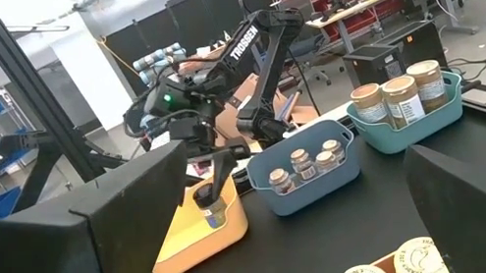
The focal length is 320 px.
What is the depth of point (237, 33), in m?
0.70
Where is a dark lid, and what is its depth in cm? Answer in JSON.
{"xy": [202, 195], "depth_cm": 54.7}
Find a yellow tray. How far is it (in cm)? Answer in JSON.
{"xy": [179, 250], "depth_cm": 53.4}
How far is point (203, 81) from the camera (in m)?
0.61
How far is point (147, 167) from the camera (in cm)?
8.1
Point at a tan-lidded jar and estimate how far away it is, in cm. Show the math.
Position in the image: (425, 70)
Edges: (419, 62), (440, 106)
Apparent size = sqrt((440 - 419)**2 + (106 - 62)**2) = 49 px
Real size ~ 9.4 cm
Depth = focal length * real size / apparent size = 320 * 9.4 / 49 = 61.4 cm
